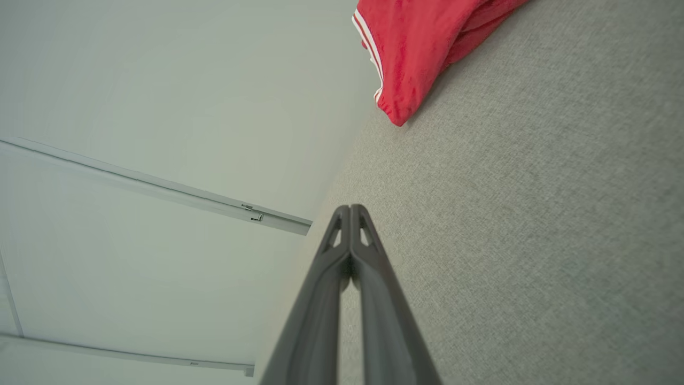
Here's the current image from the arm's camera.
quick q: point (441, 74) under 30 centimetres from the cam? (Y/N) -> Y
Is it the case that point (621, 124) lies farther from the camera than point (444, 106)? (Y/N) -> N
From the camera's point of view, is point (599, 372) more than 18 centimetres away? (Y/N) -> N
Find the distance between point (465, 56) and the camera. No need to be exact. Don't use digits. -> twenty centimetres
Estimate the camera's range to point (433, 275). No need to be exact. Don't use digits. -> seventeen centimetres
What's the as-the-crow-flies distance from point (465, 56) to point (441, 74)? No need to be exact. Don't use digits. -> two centimetres
